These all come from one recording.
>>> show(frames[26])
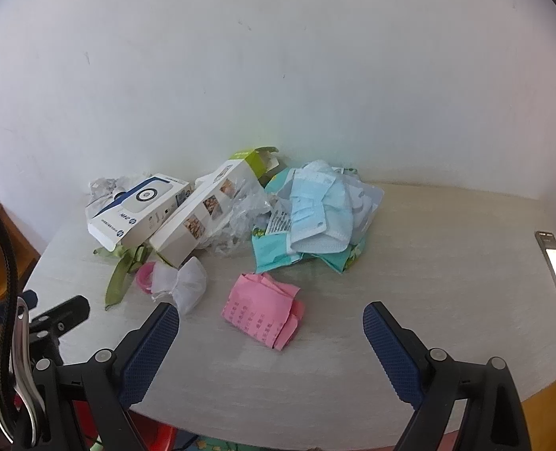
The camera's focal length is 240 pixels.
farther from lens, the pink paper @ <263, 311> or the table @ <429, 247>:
the table
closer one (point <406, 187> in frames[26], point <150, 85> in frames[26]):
point <150, 85> in frames[26]
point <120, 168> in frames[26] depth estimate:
45.5 centimeters
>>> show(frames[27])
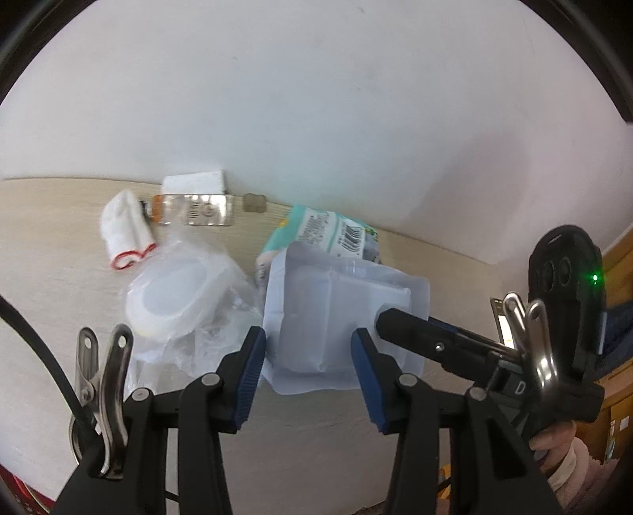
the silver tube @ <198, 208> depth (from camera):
24.5 centimeters
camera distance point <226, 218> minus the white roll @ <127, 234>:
7.7 centimeters
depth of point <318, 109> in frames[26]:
36.4 centimeters
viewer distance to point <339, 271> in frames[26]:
29.7 centimeters
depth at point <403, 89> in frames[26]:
31.2 centimeters
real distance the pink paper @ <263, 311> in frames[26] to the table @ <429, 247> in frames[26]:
27.6 centimeters
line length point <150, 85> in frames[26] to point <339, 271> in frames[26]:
42.9 centimeters
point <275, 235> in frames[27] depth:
23.6 centimeters
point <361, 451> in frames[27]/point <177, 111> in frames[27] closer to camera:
point <177, 111> in frames[27]
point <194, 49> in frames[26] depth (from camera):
29.8 centimeters
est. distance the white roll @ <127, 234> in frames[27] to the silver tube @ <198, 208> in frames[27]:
8.6 centimeters
